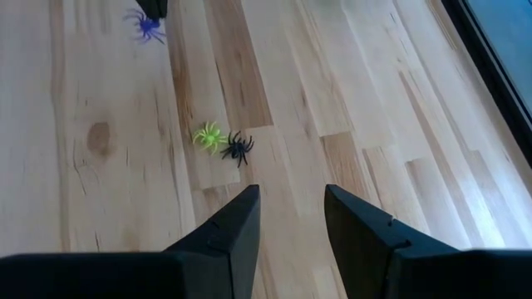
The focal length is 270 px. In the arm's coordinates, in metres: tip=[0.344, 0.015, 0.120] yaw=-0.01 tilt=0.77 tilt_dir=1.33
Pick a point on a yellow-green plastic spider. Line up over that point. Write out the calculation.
Yellow-green plastic spider: pixel (209, 133)
Spot straight below the gripper: (250, 227)
Gap right in the image: about -0.041 m
Gap up in the image: about 0.083 m
Image right, in the arm's axes = (cos(yaw), sin(yaw)) = (cos(-0.01), sin(-0.01)) = (1.000, -0.010)
Image up, in the arm's axes = (-sin(yaw), cos(yaw)) = (0.010, 1.000)
Move = gap right * image right + gap up * image up = -0.041 * (1.000, -0.010) + 0.083 * (0.010, 1.000) = (-0.040, 0.083) m
New position = tip + move = (0.344, 0.015) + (-0.040, 0.083) = (0.304, 0.098) m
Distance to move = sqrt((-0.040)^2 + 0.083^2) = 0.092 m
Lined up already (within 0.02 m)? 0.092 >= 0.02, so no
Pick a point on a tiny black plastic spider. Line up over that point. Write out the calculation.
Tiny black plastic spider: pixel (241, 146)
Spot straight below the gripper: (250, 227)
Gap right in the image: about -0.011 m
Gap up in the image: about 0.073 m
Image right, in the arm's axes = (cos(yaw), sin(yaw)) = (cos(-0.01), sin(-0.01)) = (1.000, -0.010)
Image up, in the arm's axes = (-sin(yaw), cos(yaw)) = (0.010, 1.000)
Move = gap right * image right + gap up * image up = -0.011 * (1.000, -0.010) + 0.073 * (0.010, 1.000) = (-0.010, 0.073) m
New position = tip + move = (0.344, 0.015) + (-0.010, 0.073) = (0.334, 0.088) m
Distance to move = sqrt((-0.010)^2 + 0.073^2) = 0.074 m
Lined up already (within 0.02 m)? 0.074 >= 0.02, so no
